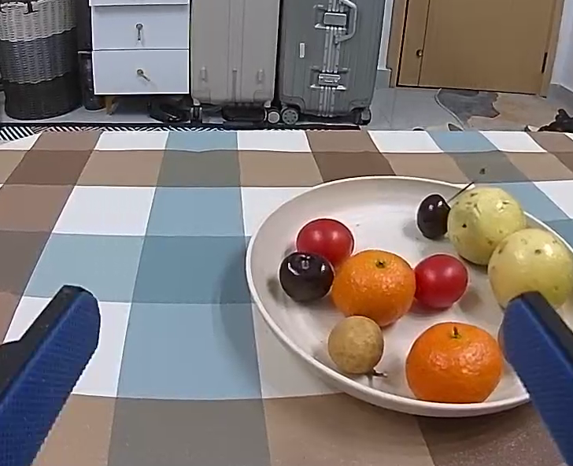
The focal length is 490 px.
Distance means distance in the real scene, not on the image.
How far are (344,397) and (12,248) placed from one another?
22.1 centimetres

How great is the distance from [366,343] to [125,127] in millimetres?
1572

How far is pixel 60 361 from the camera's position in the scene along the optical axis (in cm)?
9.0

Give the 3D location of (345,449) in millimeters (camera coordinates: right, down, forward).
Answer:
(23, 92, 188)

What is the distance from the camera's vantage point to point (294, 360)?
0.755 ft

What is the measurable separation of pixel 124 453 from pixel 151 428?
1.7 centimetres

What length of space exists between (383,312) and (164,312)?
0.113m

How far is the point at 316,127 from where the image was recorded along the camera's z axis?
1.700m

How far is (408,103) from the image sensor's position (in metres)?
2.051

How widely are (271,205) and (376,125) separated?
4.944 feet

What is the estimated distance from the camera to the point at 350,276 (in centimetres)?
23.3

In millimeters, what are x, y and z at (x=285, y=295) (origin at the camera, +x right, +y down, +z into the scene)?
(-1, 34, 261)

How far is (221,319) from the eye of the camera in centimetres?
25.1

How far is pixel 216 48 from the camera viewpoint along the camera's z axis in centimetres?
155.8

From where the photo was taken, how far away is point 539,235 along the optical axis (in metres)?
0.234

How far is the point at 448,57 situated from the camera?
87.00 inches

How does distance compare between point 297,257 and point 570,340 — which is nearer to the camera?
point 570,340

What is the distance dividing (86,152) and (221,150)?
0.122 metres

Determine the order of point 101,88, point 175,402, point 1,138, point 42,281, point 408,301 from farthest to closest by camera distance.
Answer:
point 101,88 > point 1,138 > point 42,281 > point 408,301 > point 175,402

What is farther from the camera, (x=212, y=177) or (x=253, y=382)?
(x=212, y=177)

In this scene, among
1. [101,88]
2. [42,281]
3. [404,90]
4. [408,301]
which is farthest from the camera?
[404,90]

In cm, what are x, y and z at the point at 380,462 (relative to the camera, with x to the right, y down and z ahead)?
(3.7, 9.7, 18.3)

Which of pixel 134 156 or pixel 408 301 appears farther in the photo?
pixel 134 156
